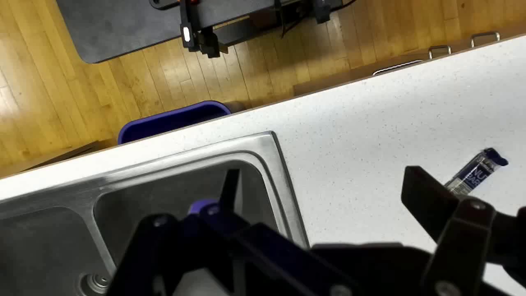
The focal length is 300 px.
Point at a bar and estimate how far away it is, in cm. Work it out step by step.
Pixel: (476, 172)
Endpoints: (468, 163), (482, 181)
Span in the image = √((482 − 468)² + (181 − 163)²) = 23 px
Physical span ≈ 3.7 cm
Distance = focal length × physical span / span in the image = 300 × 3.7 / 23 = 48.3 cm
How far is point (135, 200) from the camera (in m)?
0.721
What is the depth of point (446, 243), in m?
0.085
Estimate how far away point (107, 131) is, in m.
1.485
